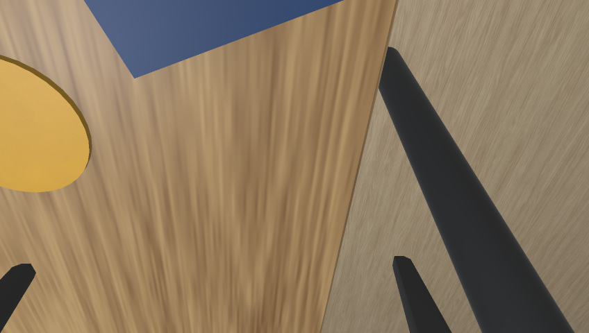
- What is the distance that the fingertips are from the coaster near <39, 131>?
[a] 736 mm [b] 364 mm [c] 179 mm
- c
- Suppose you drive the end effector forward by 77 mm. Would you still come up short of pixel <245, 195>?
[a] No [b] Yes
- b
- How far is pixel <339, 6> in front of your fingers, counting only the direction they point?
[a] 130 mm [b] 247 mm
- a
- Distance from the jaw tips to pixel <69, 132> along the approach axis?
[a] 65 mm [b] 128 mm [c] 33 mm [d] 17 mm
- b
